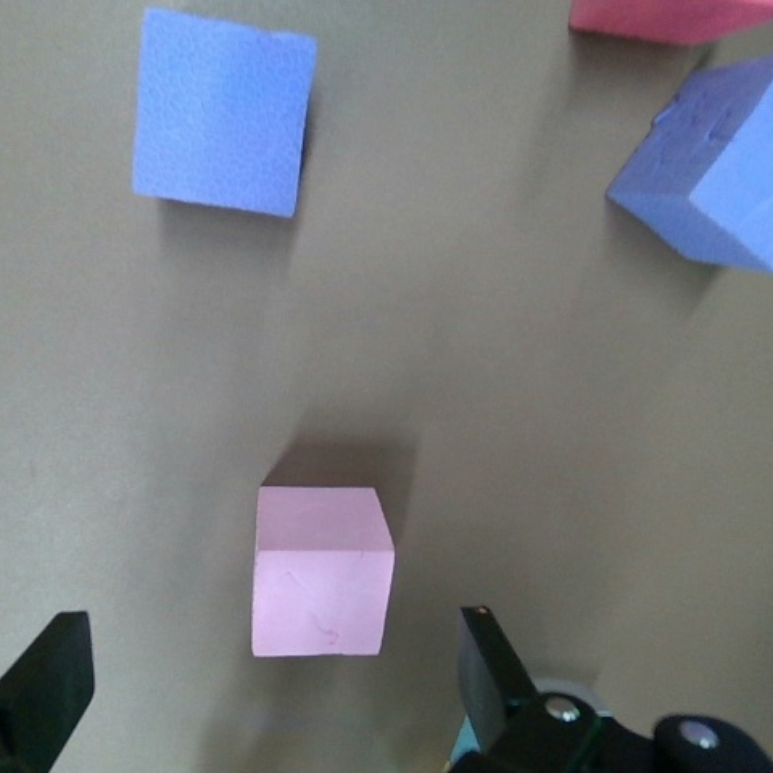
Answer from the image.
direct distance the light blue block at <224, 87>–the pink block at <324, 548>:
0.191 m
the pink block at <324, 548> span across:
0.062 m
